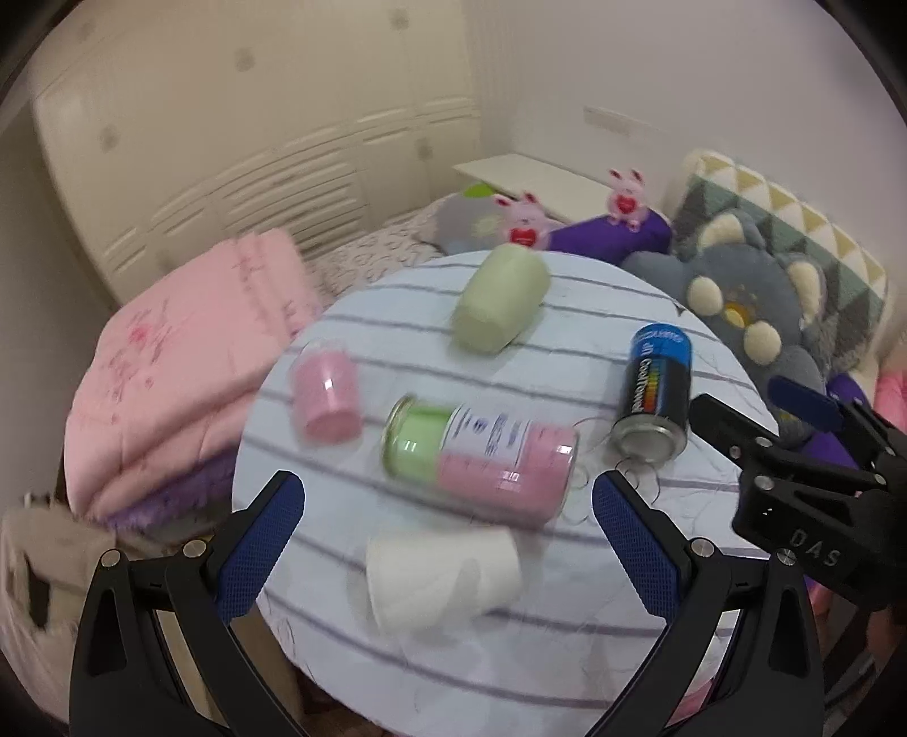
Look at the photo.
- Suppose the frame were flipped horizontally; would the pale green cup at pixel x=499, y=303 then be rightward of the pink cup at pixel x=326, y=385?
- no
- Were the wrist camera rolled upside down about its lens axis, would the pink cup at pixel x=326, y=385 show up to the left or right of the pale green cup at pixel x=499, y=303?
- right
